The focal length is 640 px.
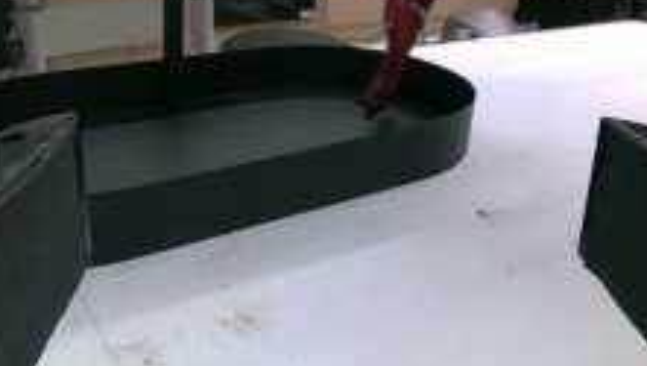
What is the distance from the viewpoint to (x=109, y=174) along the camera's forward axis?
308 mm

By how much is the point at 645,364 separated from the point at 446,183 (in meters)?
0.13

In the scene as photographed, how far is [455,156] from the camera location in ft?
1.09

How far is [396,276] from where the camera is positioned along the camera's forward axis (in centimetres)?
24.6

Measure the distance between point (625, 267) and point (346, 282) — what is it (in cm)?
15.2

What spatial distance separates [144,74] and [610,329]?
0.905 feet

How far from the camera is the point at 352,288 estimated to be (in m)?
0.24

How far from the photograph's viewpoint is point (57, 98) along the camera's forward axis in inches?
13.67

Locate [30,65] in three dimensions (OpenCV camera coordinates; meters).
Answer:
(-0.850, -0.338, 1.758)

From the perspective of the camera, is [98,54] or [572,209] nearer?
[572,209]

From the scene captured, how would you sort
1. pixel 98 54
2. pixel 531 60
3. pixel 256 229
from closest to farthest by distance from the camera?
pixel 256 229
pixel 531 60
pixel 98 54

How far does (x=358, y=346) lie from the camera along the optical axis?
0.689ft

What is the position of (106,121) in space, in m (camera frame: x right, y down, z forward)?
(-0.127, -0.036, 0.362)

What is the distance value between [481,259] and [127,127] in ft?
0.69

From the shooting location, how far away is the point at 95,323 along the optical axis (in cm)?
21.0

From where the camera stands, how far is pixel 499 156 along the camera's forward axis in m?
0.35

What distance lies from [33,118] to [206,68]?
0.11 m

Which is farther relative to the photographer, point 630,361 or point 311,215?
point 311,215

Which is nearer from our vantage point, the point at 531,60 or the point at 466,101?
the point at 466,101

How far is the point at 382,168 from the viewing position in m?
0.30

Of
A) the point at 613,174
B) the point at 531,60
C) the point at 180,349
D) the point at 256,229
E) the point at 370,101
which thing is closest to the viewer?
the point at 613,174

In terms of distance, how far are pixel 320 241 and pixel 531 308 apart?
83mm

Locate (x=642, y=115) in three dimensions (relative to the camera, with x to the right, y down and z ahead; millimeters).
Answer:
(209, -45, 431)
